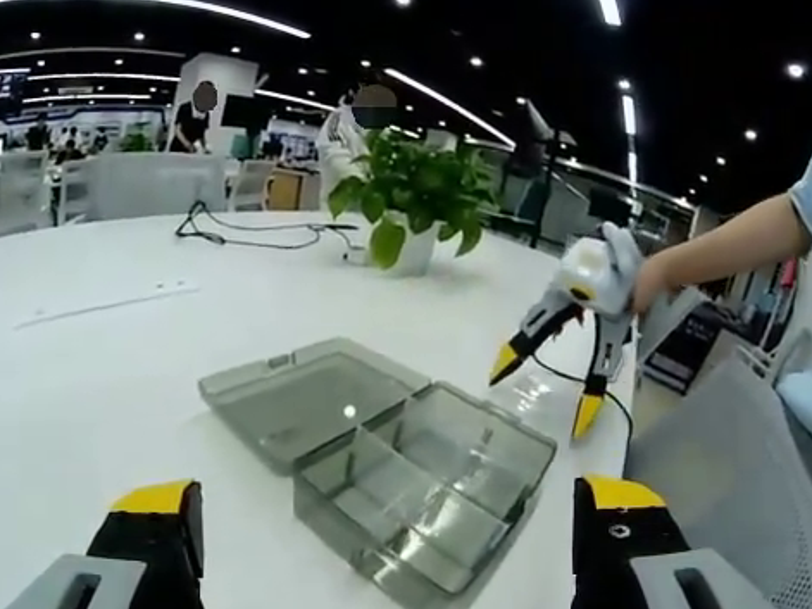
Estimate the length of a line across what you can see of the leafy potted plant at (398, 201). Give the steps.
Actual size: about 29.6 cm
Opposite edges: (339, 183), (481, 226)
Size in the image = sqrt((481 - 339)^2 + (226 - 183)^2) = 148 px
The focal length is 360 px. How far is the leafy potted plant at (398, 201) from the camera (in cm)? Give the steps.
Depth = focal length * actual size / size in the image = 360 * 29.6 / 148 = 72.0 cm
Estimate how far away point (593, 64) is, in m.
2.760
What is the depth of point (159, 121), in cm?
405.1
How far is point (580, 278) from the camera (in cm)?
28.4
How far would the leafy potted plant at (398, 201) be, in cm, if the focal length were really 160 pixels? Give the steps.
Depth = focal length * actual size / size in the image = 160 * 29.6 / 148 = 32.0 cm
